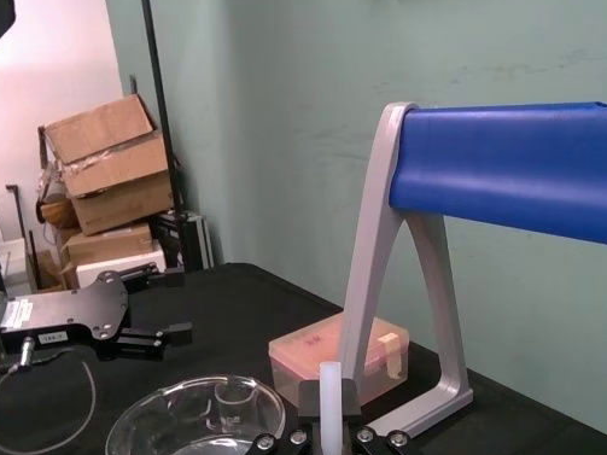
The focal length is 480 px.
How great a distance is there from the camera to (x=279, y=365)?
0.453m

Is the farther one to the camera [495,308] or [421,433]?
[495,308]

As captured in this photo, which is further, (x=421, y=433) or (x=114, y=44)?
(x=114, y=44)

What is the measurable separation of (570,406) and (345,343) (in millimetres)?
532

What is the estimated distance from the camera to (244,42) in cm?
125.7

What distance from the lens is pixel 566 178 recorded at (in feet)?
0.780

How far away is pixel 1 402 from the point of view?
0.498m

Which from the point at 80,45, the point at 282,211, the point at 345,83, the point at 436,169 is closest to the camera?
the point at 436,169

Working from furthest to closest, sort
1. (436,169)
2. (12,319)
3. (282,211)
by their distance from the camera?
(282,211)
(12,319)
(436,169)

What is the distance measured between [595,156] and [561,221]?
35 millimetres

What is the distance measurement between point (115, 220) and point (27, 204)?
2.886 feet

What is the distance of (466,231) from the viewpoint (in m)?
0.784

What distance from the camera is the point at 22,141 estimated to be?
7.426ft

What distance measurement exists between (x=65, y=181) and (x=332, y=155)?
104.8cm

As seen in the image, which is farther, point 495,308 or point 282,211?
point 282,211

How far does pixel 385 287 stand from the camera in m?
0.990

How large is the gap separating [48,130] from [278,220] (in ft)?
3.052

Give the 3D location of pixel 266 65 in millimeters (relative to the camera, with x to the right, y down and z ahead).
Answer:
(-94, -406, 1188)

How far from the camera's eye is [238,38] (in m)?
1.275

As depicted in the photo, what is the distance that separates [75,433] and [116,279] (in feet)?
0.493

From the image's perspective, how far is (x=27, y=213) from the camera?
2327 millimetres

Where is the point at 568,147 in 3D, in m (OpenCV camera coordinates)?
(0.133, -0.040, 0.238)

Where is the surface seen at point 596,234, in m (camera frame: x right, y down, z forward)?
(0.140, 0.003, 0.227)
